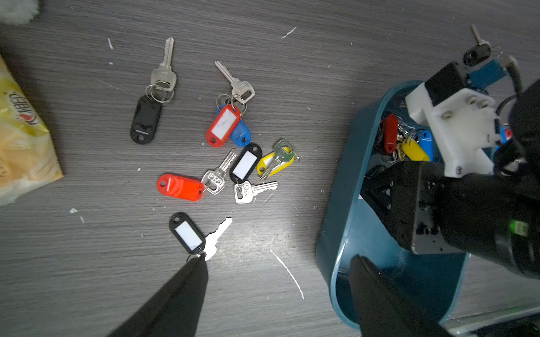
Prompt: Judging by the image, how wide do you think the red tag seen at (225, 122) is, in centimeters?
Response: About 2.2 centimeters across.

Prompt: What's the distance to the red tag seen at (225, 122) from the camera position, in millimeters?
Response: Depth: 205 millimeters.

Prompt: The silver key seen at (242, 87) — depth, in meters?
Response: 0.213 meters.

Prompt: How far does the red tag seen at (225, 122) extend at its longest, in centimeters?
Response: That's around 4.9 centimeters.

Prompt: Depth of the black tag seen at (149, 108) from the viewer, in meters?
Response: 0.195 meters or so.

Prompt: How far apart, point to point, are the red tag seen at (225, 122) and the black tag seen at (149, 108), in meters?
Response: About 0.079 meters.

